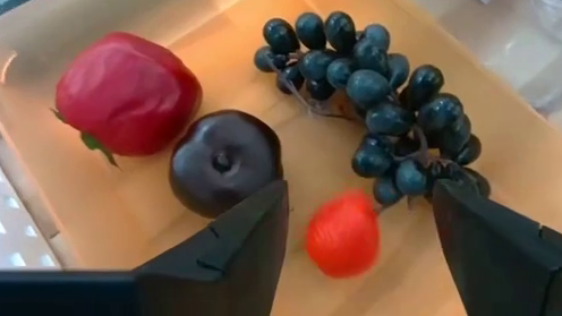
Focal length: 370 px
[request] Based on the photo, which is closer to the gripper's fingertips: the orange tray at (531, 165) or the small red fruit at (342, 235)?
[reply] the small red fruit
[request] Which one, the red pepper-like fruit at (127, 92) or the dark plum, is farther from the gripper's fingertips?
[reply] the red pepper-like fruit
